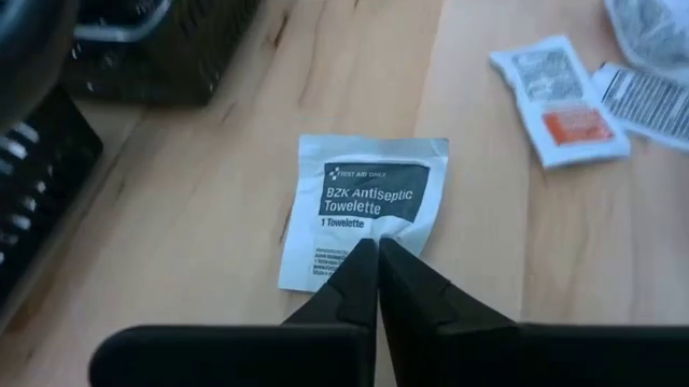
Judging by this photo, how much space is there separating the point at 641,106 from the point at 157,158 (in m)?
0.20

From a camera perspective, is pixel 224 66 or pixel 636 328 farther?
pixel 224 66

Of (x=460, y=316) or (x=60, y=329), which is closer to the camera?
(x=460, y=316)

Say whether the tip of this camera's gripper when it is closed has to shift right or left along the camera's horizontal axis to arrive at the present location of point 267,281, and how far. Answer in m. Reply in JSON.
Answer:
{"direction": "left", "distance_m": 0.038}

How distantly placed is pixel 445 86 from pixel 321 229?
3.25 inches

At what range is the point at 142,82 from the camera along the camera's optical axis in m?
0.15

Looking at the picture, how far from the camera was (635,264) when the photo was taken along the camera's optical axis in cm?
10.8

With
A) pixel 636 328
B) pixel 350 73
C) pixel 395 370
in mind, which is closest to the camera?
pixel 636 328

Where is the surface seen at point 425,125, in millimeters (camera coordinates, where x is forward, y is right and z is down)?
(143, 32, -29)

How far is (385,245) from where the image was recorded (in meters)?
0.10

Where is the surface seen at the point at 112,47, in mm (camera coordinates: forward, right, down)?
(123, -83, -53)

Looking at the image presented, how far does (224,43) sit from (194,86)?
0.03 m

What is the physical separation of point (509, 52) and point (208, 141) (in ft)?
0.46

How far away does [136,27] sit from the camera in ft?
0.39

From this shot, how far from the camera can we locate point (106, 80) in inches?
5.93

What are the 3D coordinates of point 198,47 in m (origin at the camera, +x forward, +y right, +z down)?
(0.144, -0.061, -0.062)

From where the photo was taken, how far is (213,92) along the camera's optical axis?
17.0cm

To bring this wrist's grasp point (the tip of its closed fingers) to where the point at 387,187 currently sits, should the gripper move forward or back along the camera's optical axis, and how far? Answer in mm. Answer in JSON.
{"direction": "forward", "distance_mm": 20}

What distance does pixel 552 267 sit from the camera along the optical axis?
0.11 meters

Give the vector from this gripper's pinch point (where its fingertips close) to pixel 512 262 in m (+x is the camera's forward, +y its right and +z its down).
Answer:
(0.004, 0.044, 0.003)

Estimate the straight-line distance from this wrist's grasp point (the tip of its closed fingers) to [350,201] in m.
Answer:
0.03

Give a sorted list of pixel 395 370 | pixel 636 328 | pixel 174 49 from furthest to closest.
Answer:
1. pixel 174 49
2. pixel 395 370
3. pixel 636 328

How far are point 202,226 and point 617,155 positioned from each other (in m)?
0.16

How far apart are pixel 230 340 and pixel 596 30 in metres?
0.19

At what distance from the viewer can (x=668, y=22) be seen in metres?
0.14

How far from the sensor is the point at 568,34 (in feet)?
0.51

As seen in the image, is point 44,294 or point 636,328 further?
point 44,294
